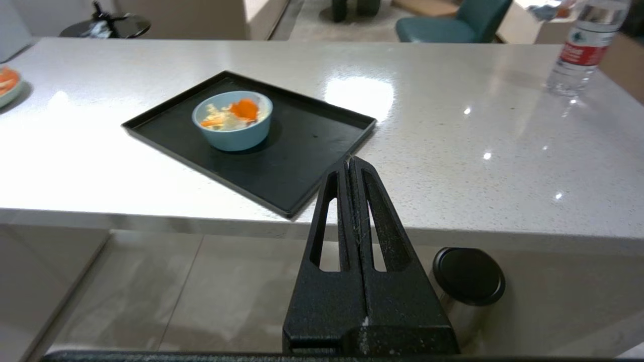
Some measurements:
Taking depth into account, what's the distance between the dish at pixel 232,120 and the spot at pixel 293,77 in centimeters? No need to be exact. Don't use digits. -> eighteen centimetres
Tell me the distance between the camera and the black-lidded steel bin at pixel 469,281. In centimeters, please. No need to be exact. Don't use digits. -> ninety-one centimetres
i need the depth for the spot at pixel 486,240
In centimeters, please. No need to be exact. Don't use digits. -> thirty-nine centimetres
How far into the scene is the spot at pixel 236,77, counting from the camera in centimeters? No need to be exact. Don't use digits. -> sixty-one centimetres
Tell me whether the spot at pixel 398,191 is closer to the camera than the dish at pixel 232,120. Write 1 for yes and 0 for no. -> 1
